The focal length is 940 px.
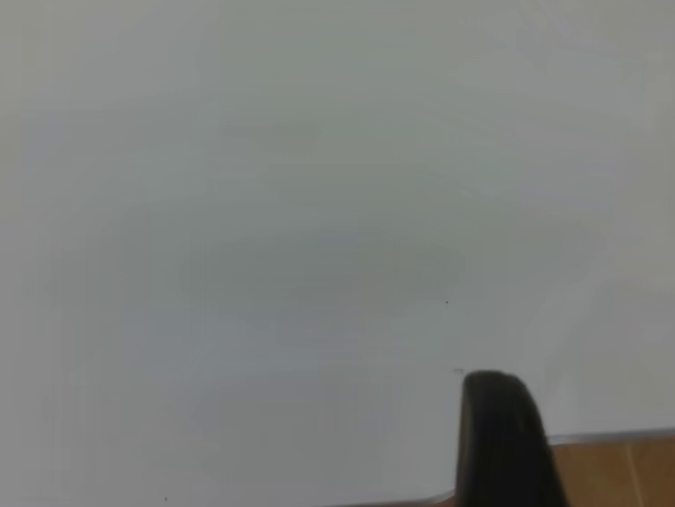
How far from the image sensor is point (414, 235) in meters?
0.46

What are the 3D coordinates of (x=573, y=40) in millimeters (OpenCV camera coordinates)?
(125, -113, 502)

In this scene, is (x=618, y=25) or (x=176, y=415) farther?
(x=618, y=25)

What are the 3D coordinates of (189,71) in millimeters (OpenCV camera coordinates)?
(-77, -95, 490)

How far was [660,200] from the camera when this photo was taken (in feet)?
1.52

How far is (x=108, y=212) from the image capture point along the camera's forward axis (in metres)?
0.46

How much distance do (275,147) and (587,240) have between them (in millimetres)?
159

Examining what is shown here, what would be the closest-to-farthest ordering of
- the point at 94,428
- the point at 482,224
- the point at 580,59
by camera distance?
the point at 94,428
the point at 482,224
the point at 580,59

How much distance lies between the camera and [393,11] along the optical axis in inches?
19.95

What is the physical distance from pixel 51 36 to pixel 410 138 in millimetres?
196

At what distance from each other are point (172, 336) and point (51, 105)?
14.1 cm

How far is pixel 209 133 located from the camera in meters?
0.47

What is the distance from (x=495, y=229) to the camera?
1.501 feet

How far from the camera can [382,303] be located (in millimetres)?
442

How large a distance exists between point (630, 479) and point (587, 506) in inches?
3.05

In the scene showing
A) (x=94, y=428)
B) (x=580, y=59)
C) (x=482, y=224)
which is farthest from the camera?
(x=580, y=59)

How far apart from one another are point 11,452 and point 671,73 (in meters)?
0.37

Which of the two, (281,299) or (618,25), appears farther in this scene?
(618,25)

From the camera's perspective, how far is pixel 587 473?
142.9cm

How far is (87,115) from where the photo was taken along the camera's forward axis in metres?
0.48

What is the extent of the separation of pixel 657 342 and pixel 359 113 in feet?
0.59

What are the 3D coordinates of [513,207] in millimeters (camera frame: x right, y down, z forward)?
(86, -22, 462)

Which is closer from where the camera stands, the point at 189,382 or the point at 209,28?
the point at 189,382
